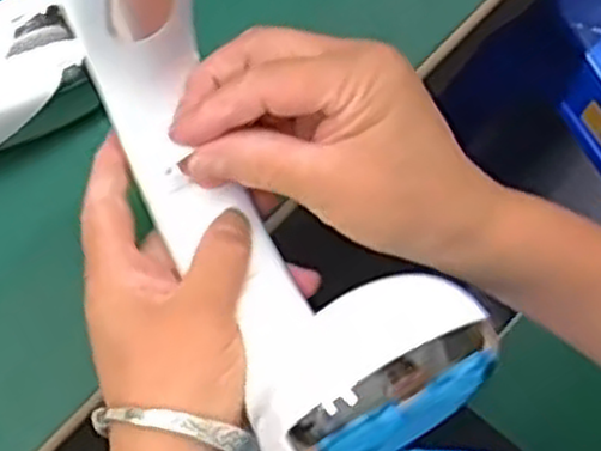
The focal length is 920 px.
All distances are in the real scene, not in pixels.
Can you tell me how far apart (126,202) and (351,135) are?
10.4 cm

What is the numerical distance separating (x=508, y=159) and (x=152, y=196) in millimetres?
820

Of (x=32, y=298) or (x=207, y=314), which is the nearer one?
(x=207, y=314)

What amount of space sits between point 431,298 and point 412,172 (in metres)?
0.137

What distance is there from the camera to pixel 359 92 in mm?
335

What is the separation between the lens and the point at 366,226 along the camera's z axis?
1.161 feet

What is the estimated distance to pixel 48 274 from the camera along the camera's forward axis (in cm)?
45.3

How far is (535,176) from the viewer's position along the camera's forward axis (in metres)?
1.135

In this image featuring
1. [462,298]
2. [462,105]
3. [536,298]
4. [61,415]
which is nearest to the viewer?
[462,298]

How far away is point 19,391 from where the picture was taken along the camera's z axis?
0.442 m

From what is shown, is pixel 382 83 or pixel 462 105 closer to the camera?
pixel 382 83

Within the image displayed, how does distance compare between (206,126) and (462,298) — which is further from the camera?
(206,126)

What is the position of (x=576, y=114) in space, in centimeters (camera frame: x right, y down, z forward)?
(25.8, -10.6, 88.4)

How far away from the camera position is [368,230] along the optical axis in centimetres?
35.5

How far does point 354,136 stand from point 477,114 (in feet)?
2.695

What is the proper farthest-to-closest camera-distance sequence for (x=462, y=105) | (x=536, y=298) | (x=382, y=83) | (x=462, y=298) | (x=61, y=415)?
(x=462, y=105) > (x=61, y=415) > (x=536, y=298) > (x=382, y=83) > (x=462, y=298)

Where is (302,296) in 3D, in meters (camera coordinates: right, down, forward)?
(0.000, 0.028, 0.381)

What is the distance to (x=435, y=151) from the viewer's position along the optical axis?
34.6 cm

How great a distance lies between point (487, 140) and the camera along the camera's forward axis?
1149 mm

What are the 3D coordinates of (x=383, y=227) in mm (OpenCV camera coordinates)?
(31, 1, 354)

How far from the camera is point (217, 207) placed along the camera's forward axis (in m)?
0.388

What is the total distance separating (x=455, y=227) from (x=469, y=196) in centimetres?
1.3
